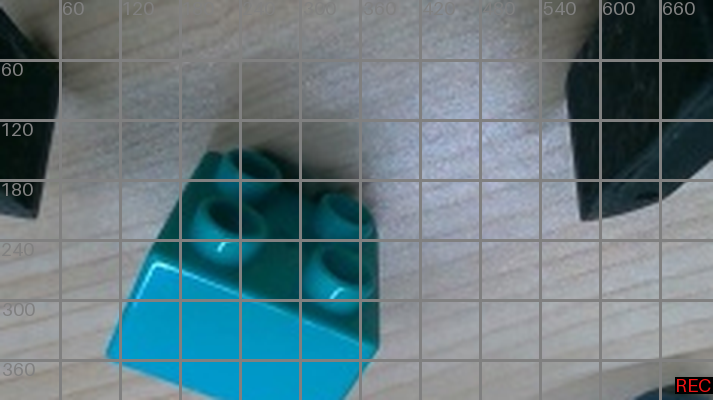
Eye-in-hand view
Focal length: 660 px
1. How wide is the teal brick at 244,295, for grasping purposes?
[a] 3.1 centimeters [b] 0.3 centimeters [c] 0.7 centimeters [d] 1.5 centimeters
a
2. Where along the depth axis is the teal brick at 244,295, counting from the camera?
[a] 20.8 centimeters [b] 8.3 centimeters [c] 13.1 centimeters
b
